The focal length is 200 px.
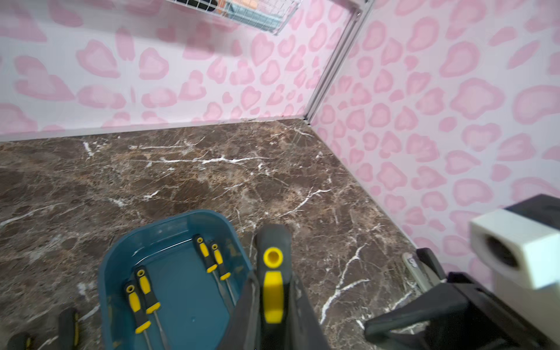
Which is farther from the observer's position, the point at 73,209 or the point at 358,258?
the point at 358,258

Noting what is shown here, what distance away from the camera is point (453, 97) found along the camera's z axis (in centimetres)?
49.1

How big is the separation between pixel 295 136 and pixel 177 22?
421 mm

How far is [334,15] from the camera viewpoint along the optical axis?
57.7cm

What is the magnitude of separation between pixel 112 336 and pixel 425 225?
0.737 m

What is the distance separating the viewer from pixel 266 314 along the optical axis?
7.7 centimetres

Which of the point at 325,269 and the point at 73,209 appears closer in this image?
the point at 73,209

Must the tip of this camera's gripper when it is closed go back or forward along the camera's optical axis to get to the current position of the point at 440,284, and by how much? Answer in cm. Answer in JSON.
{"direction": "forward", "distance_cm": 7.5}

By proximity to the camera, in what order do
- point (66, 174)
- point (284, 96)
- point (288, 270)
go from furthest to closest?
1. point (284, 96)
2. point (66, 174)
3. point (288, 270)

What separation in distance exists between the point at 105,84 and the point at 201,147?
0.213 meters

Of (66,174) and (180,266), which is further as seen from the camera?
(66,174)

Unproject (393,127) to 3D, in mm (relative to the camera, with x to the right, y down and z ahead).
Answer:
(373, -137, 608)

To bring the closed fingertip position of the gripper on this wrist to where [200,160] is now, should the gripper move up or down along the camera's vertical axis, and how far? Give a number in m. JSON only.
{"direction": "up", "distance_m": 0.081}

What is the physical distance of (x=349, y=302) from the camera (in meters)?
0.377

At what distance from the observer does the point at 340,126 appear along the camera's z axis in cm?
75.3

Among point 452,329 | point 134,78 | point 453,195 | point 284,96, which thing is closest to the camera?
point 452,329

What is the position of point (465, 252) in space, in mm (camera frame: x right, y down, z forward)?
(520, 199, 531)

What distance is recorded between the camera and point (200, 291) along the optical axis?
0.299 m

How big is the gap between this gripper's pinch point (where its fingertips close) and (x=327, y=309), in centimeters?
32.8

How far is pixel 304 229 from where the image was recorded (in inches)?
17.54

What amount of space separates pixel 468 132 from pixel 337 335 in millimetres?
533

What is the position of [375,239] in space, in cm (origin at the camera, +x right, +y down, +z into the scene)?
(26.4, 15.7, 50.6)

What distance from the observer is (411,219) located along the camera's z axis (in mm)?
619

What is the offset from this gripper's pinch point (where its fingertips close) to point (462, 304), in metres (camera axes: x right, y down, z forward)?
(0.146, 0.044, 0.056)

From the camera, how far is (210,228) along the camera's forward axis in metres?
0.339

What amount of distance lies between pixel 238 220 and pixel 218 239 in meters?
0.064

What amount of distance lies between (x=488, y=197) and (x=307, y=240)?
0.460m
